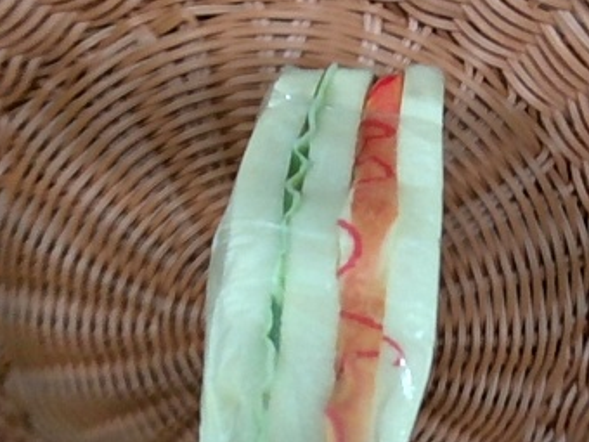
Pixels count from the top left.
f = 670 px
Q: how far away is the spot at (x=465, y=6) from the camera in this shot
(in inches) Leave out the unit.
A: 7.6
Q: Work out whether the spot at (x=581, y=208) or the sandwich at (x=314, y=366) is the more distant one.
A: spot at (x=581, y=208)
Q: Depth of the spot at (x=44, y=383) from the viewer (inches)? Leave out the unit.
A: 10.0
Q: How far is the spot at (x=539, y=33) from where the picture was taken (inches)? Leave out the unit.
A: 7.3
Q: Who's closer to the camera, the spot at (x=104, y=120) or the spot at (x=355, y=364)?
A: spot at (x=355, y=364)
